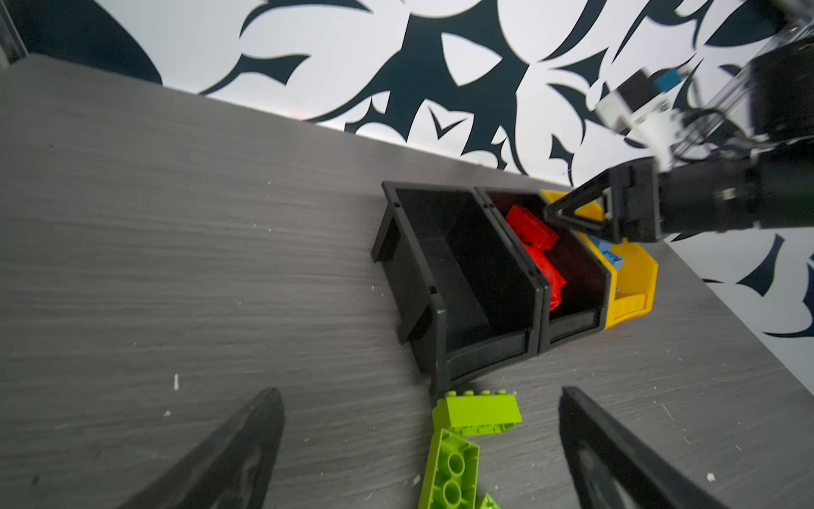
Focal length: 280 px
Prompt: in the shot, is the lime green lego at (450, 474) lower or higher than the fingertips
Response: Lower

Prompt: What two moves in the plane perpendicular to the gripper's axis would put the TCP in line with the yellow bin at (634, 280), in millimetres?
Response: right by 311; down by 136

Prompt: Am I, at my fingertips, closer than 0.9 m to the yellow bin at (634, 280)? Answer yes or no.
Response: Yes

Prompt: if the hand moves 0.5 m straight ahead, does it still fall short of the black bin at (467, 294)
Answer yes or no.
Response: No

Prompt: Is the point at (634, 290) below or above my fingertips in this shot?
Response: Above

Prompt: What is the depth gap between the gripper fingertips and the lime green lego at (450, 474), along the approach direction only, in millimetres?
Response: 46

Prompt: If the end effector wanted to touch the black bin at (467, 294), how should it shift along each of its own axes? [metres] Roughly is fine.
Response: right by 0.06; down by 0.11; forward by 0.21

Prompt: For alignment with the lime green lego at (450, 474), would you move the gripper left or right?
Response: right

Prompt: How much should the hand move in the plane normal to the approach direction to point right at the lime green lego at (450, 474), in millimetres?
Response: right by 24; down by 132

